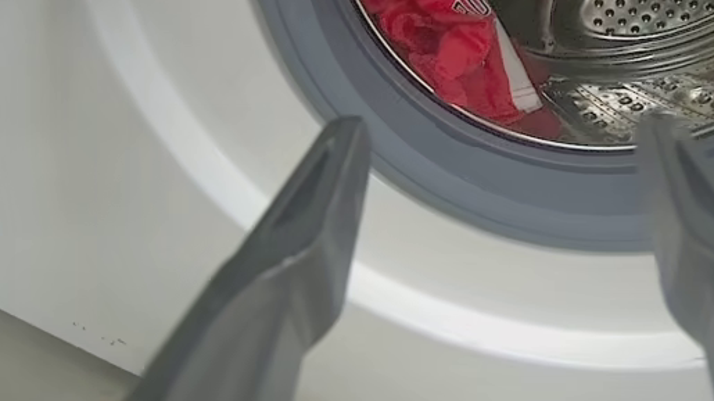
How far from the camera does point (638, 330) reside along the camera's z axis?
41.8 centimetres

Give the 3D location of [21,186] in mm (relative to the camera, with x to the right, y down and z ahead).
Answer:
(-199, -11, 474)

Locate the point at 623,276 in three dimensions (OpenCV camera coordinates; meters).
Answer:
(0.157, 0.048, 0.398)

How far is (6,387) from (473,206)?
0.387m

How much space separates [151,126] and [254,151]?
56mm

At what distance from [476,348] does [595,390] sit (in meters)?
0.082

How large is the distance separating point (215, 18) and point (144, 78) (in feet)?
0.178

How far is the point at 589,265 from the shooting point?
0.401m

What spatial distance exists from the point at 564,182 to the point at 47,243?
13.25 inches

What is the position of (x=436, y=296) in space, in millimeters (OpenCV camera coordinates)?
(51, 61, 453)

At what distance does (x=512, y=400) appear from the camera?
1.546ft

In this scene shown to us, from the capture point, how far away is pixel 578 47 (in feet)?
2.312

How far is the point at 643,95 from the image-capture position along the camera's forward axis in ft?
2.131

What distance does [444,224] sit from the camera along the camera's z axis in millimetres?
417

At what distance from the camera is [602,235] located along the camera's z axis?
37.9 centimetres

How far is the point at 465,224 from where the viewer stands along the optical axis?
41.2cm

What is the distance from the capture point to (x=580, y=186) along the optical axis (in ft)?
1.317

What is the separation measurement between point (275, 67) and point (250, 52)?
15mm
